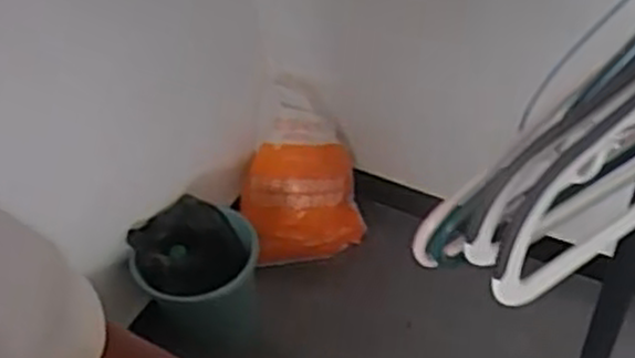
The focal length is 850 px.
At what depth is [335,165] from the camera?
5.892 ft

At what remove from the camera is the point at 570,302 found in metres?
1.702

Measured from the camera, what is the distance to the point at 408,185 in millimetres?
1897

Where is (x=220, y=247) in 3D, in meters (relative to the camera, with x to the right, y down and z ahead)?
(-0.177, 0.132, 1.646)

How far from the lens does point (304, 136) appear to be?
5.754ft

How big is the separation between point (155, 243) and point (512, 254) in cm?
135.2

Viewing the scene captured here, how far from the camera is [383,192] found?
6.309 ft

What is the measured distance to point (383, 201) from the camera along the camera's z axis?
194.5cm

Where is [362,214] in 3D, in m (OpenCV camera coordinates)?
(0.106, 0.083, 1.950)

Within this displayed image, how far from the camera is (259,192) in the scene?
1.842 m

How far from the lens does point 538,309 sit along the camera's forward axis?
1744mm

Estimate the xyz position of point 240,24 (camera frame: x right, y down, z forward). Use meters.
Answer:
(-0.149, -0.311, 1.799)

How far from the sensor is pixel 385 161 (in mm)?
1889
